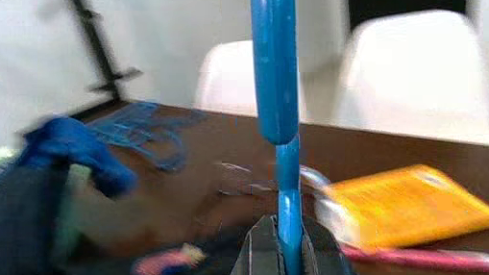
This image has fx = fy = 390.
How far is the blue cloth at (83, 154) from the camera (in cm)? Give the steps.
True span ≈ 13.0 cm
Edge pixels: (26, 135), (131, 171)
Apparent span = √((131 - 26)² + (171 - 135)²) = 111 px
Distance from the camera = focal length · true span / apparent span = 390 · 13.0 / 111 = 45.7 cm
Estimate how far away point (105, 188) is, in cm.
47.1
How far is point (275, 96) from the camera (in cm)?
8.2
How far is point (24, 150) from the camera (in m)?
0.463
